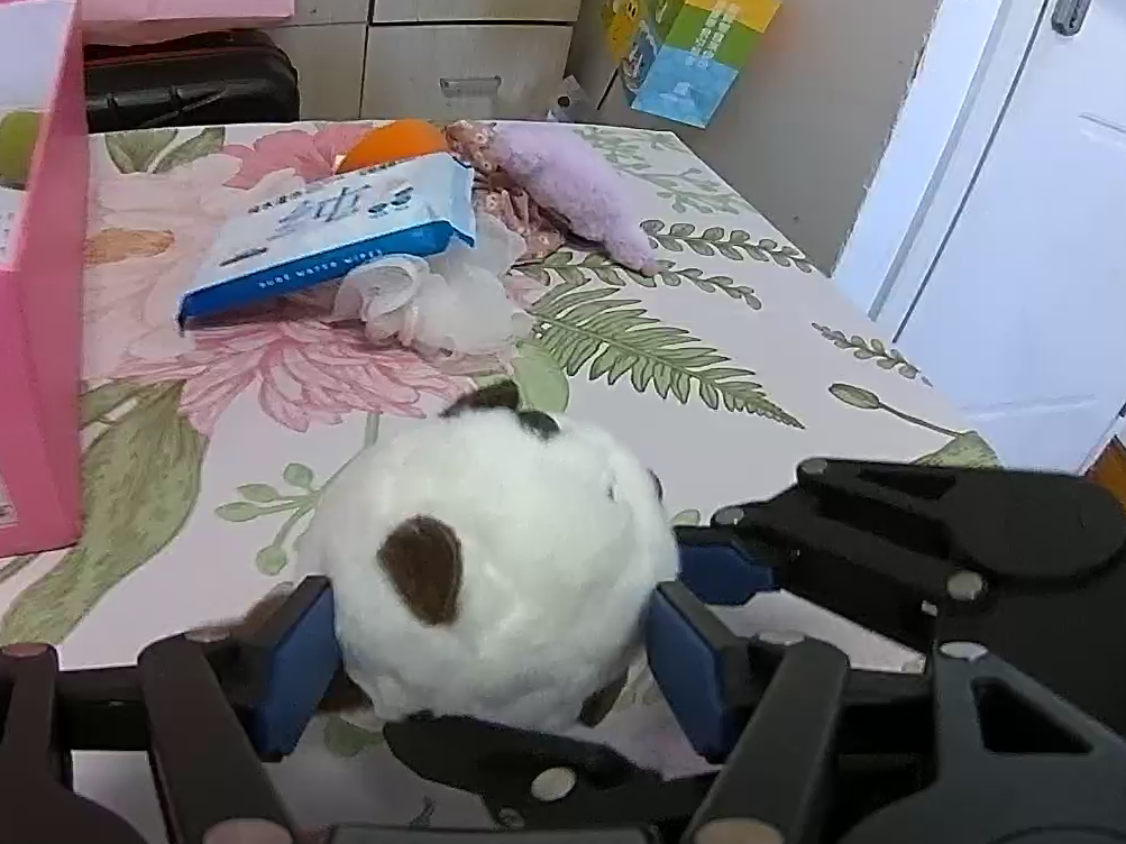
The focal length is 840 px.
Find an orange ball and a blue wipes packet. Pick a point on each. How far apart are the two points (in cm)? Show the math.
Orange ball: at (397, 140), depth ≈ 37.9 cm
Blue wipes packet: at (344, 238), depth ≈ 31.8 cm
Difference in the image plane ≈ 6.1 cm
Depth difference = 37.9 − 31.8 = 6.1 cm
Distance = √(difference in the image plane² + depth difference²) = √(6.1² + 6.1²) = 8.6 cm
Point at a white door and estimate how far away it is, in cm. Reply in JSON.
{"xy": [1118, 80], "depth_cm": 72.5}
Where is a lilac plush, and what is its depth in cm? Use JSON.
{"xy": [578, 199], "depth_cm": 40.1}
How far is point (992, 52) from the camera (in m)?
0.67
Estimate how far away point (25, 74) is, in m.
0.38
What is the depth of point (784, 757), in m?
0.07
